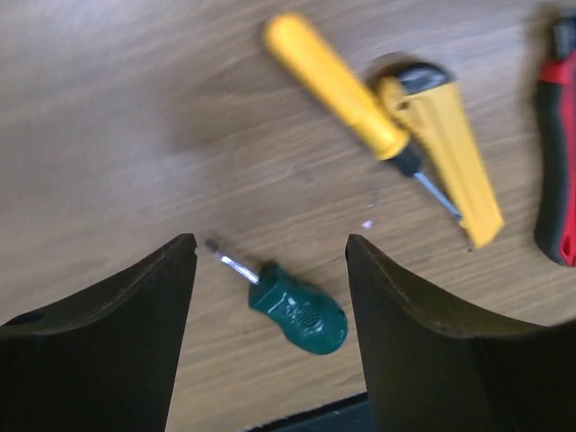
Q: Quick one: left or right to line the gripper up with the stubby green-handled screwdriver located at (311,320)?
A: Right.
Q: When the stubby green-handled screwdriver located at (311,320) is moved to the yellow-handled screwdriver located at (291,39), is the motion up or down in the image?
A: Up.
